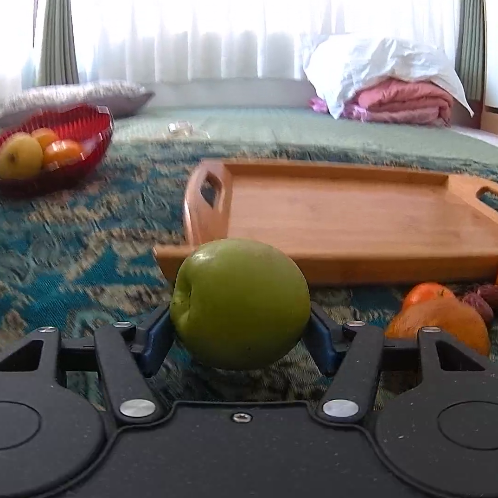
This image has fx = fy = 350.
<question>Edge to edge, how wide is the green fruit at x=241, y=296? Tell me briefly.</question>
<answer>The green fruit at x=241, y=296: about 5.2 cm.</answer>
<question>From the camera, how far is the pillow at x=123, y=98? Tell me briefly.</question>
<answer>Close to 124.3 cm.</answer>
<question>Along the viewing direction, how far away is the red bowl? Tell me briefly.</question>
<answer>52.3 cm.</answer>
